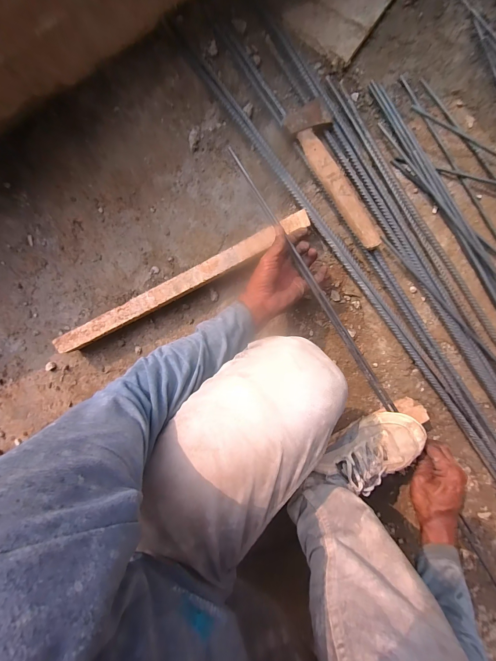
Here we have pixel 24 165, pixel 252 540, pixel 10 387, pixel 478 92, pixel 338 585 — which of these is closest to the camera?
pixel 338 585

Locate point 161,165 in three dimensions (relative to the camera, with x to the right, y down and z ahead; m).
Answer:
(-0.169, -0.322, 0.565)

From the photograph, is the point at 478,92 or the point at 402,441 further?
the point at 478,92

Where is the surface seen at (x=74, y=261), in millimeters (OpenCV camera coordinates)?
(-372, -147, 619)

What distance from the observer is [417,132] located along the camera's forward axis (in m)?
0.527

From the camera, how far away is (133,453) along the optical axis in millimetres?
247

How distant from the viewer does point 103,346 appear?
25.11 inches

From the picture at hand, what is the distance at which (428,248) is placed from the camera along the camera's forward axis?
52.7cm

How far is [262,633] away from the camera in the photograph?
0.968ft

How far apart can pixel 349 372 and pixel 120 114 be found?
0.663 metres

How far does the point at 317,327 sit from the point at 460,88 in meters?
0.489

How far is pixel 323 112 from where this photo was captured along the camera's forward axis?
51.2 centimetres

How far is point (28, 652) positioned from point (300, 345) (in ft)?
0.911

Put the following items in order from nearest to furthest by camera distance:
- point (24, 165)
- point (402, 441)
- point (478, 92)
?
point (402, 441)
point (478, 92)
point (24, 165)

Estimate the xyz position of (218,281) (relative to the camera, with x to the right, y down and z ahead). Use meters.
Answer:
(-0.060, -0.102, 0.595)

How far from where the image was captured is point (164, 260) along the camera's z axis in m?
0.613

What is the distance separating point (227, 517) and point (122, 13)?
2.475ft

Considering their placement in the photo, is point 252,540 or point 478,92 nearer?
point 252,540

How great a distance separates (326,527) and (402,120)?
0.669 m

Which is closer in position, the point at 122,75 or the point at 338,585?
the point at 338,585

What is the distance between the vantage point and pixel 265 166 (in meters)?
0.551

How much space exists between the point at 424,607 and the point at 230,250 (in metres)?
0.522

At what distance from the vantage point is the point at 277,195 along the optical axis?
0.564 meters
